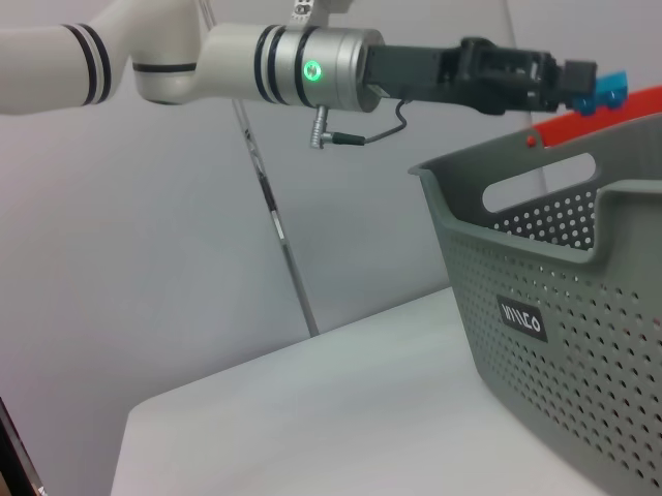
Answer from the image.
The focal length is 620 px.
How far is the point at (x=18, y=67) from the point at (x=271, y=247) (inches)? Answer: Somewhere around 16.7 in.
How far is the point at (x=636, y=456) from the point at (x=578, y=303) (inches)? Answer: Somewhere around 3.3 in.
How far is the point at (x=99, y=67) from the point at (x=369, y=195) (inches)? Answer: Somewhere around 16.5 in.
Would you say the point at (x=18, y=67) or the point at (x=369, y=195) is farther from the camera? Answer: It would be the point at (x=369, y=195).
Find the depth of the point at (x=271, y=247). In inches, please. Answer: 30.9 in from the camera.
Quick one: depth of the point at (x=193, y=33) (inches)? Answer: Its depth is about 18.9 in.
